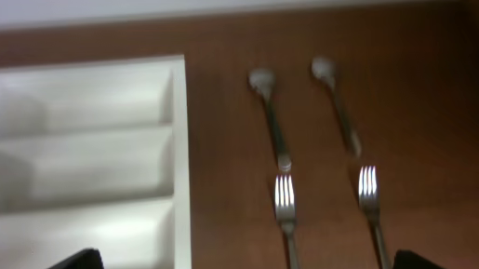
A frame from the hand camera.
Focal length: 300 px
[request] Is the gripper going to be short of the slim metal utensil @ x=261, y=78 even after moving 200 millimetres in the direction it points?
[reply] yes
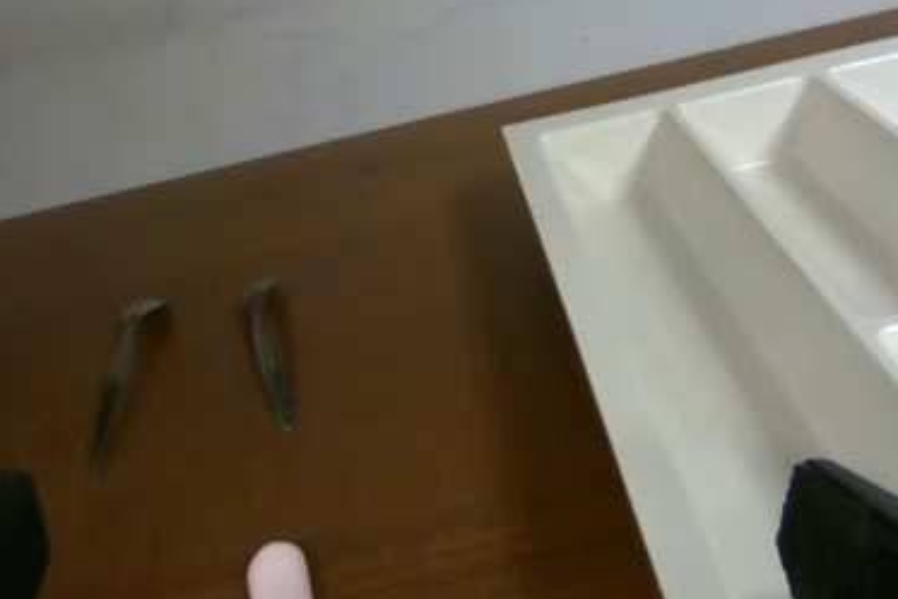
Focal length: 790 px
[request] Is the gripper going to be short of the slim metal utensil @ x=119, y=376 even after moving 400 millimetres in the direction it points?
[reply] no
